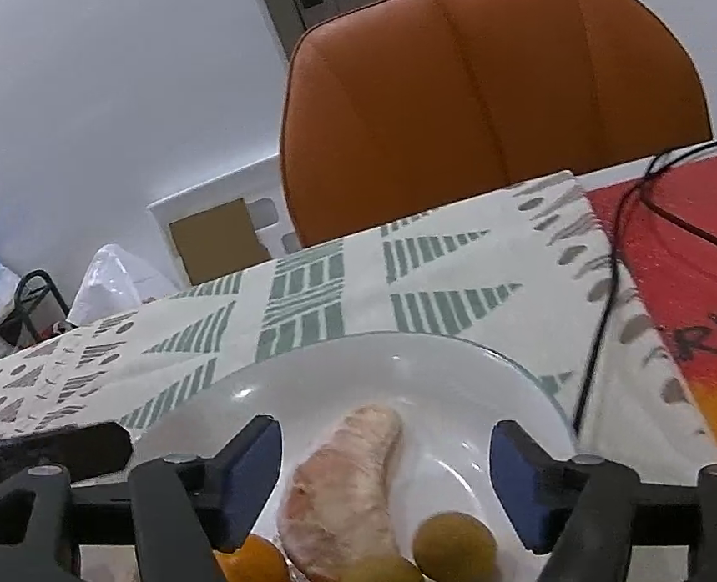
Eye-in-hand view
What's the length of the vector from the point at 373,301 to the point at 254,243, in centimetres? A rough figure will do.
141 cm

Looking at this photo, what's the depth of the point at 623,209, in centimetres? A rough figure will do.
Roughly 37 cm.

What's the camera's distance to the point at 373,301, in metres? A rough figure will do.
Roughly 0.38 m from the viewpoint.

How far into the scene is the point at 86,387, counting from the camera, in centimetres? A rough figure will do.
It's 42 cm away.

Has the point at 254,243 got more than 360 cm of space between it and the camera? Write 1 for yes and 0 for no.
0

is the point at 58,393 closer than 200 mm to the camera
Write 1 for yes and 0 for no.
0

